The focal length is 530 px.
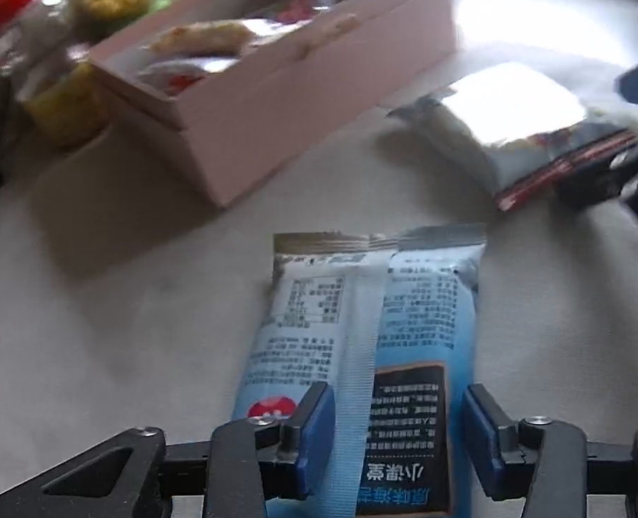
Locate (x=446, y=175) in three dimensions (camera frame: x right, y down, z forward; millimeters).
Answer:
(61, -41, 250)

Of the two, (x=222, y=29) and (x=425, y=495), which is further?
(x=222, y=29)

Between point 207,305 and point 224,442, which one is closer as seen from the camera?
point 224,442

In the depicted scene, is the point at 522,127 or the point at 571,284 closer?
the point at 571,284

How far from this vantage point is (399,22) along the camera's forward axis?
0.962 feet

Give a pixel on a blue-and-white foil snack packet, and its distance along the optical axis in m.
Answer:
(369, 341), 0.152 m

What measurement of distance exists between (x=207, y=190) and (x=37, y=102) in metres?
0.23

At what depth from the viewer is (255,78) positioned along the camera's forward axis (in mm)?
258

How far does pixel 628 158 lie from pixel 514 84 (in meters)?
0.10

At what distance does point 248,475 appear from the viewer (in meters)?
0.08

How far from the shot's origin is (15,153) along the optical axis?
451 mm

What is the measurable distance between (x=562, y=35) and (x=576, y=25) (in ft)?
0.36

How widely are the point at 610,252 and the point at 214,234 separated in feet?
0.62

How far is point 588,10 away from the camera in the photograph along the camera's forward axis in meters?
1.61

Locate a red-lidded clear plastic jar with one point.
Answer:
(36, 51)

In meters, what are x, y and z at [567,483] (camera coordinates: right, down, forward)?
(0.038, 0.036, 0.071)

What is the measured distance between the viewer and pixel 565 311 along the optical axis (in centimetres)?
17.8

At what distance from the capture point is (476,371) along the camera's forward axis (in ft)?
0.57

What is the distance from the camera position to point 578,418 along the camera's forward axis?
149mm
